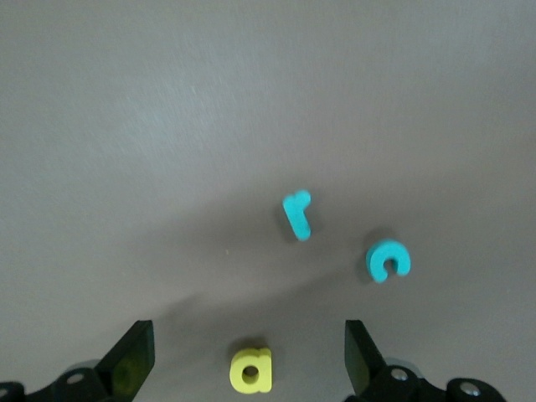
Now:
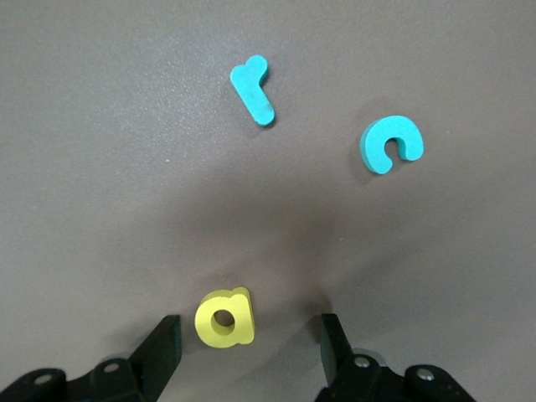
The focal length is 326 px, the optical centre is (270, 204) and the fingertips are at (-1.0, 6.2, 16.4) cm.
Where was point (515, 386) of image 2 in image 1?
out of view
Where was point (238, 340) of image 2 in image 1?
[259, 389]
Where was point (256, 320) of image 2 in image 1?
[274, 374]
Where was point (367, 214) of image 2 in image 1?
[364, 306]
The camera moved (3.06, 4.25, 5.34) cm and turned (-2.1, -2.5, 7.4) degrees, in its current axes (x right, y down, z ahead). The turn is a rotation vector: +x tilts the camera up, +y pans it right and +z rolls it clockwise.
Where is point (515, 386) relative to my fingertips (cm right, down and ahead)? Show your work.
Match in image 1: out of view, so can't triangulate
Depth by eye ~ 16.0 cm
Right of the camera = (x - centre x) * depth / focal length = (515 - 270) * 16.0 / 326 = 12.0 cm
Down from the camera = (y - centre y) * depth / focal length = (386 - 204) * 16.0 / 326 = 8.9 cm
Offset = (right, down, depth) - fingertips = (12.0, 8.9, 16.0) - (-1.0, 6.2, 16.4) = (13.0, 2.7, -0.4) cm
Is that point where the fingertips would close? no
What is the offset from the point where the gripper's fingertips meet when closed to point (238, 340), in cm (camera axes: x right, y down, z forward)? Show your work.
Match in image 1: (259, 389)
Lens distortion: small
Without the rotation = (259, 389) rotated by (2.1, 2.5, -7.4) degrees = (296, 373)
Shift in x = 296 - 238 = 58 px
Pixels from centre = 296 - 270 = 26 px
Depth = (focal length * move right - pixels from centre * move ahead) / shift = (326 * 3.06 - 26 * 5.34) / 58 = (997.56 - 138.84) / 58 = 858.72 / 58 = 14.8 cm
Right of the camera = (x - centre x) * depth / focal length = (238 - 270) * 14.8 / 326 = -1.5 cm
Down from the camera = (y - centre y) * depth / focal length = (340 - 204) * 14.8 / 326 = 6.2 cm
Offset = (right, down, depth) - fingertips = (-1.5, 6.2, 14.8) - (-1.0, 6.2, 16.4) = (-0.5, 0.0, -1.6) cm
Is that point where the fingertips would close? yes
